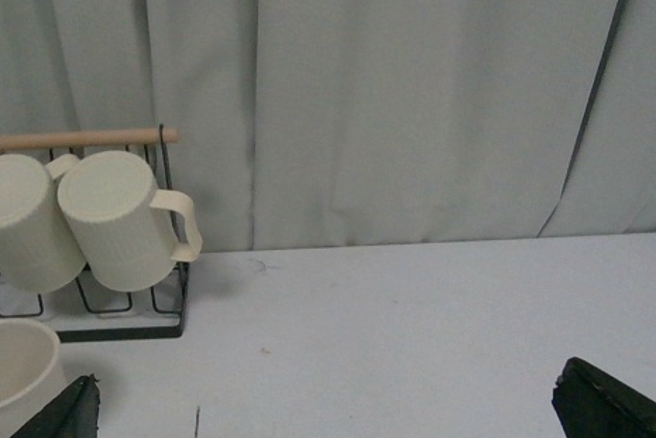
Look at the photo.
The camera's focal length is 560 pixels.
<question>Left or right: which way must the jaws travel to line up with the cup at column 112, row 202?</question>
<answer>Left.</answer>
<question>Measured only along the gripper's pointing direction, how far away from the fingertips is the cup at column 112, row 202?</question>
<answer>30.5 centimeters.</answer>
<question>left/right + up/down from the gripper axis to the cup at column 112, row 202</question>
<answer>Left: 11.8 centimeters; down: 10.8 centimeters.</answer>
